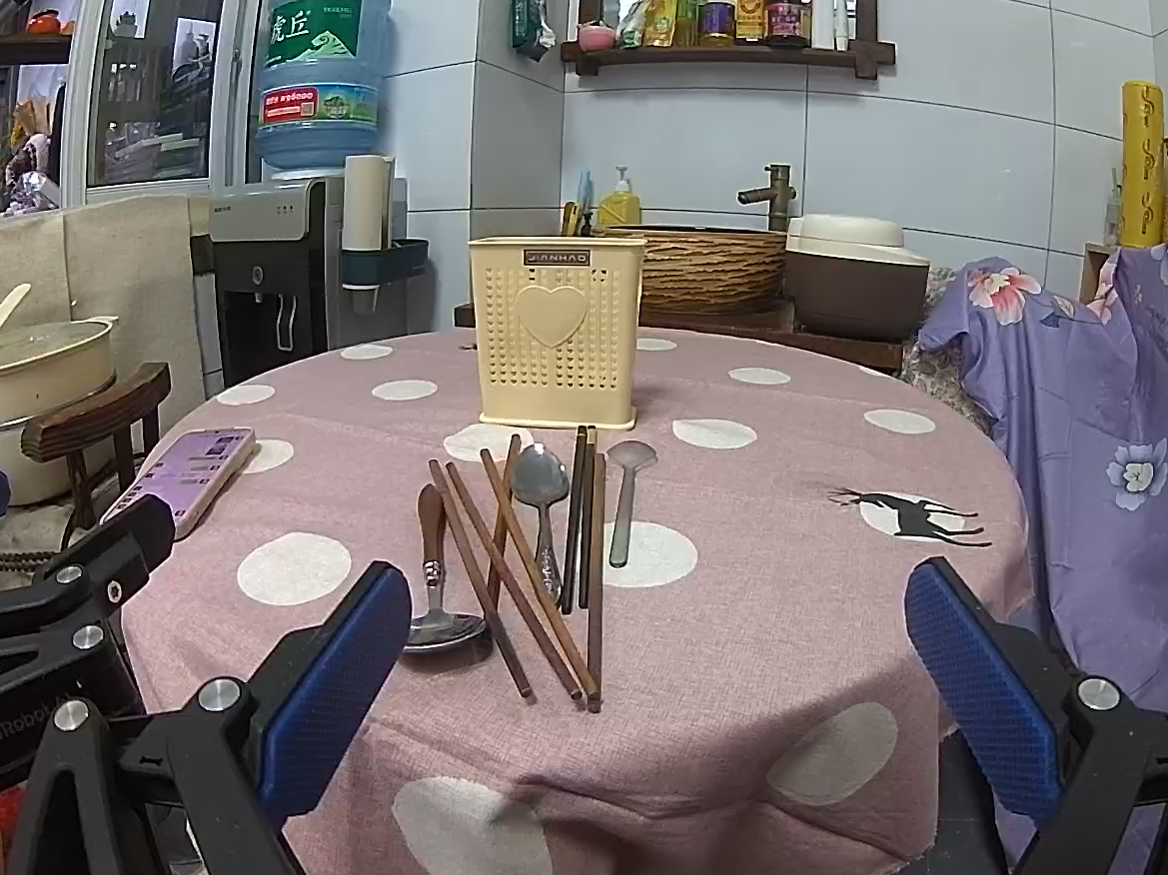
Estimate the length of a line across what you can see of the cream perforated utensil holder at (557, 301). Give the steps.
Physical size ≈ 13.2 cm
Edge pixels: (476, 331), (636, 333)
Size in the image = √((636 − 476)² + (333 − 331)²) = 160 px
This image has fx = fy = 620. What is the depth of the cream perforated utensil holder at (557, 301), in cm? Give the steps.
Distance from the camera = focal length × physical size / size in the image = 620 × 13.2 / 160 = 51.1 cm
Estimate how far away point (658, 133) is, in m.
1.37
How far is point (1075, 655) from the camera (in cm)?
62.2
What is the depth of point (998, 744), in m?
0.07
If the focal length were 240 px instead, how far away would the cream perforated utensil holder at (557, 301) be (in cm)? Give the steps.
Distance from the camera = focal length × physical size / size in the image = 240 × 13.2 / 160 = 19.8 cm
